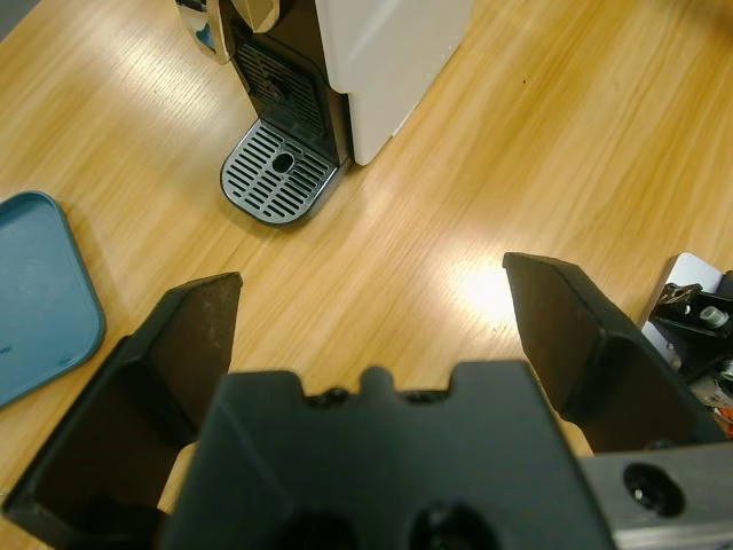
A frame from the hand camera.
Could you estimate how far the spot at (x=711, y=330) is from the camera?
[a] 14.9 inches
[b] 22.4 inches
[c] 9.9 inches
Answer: c
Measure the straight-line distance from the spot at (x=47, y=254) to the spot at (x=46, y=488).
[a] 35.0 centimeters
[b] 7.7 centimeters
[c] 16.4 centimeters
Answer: a
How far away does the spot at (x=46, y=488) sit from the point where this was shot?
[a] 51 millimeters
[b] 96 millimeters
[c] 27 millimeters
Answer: a
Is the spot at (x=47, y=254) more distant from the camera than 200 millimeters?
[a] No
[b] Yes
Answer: b
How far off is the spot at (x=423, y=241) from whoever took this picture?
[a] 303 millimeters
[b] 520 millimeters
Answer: a
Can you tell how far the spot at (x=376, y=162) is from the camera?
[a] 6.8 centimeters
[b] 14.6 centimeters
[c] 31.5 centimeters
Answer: c
